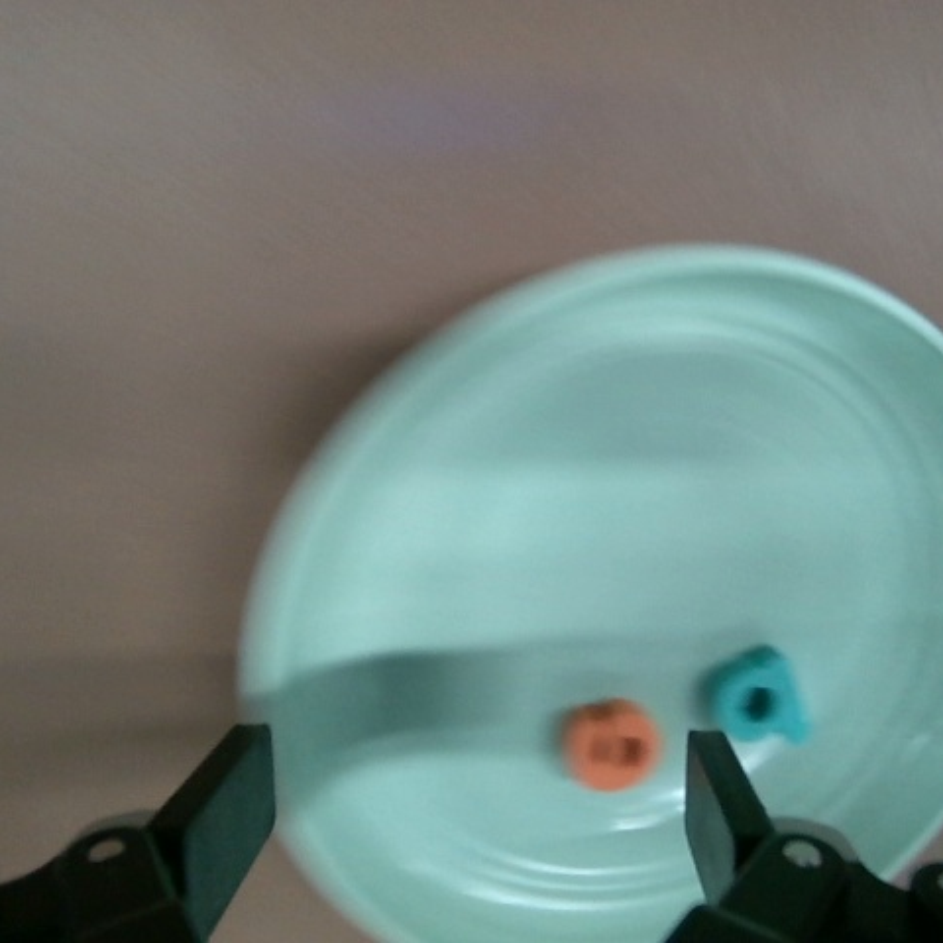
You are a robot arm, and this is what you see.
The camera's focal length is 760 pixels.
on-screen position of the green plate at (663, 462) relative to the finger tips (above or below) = above
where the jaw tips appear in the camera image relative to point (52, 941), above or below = above
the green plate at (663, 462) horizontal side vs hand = right
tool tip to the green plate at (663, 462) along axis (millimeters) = 33
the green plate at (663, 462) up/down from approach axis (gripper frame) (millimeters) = up 59
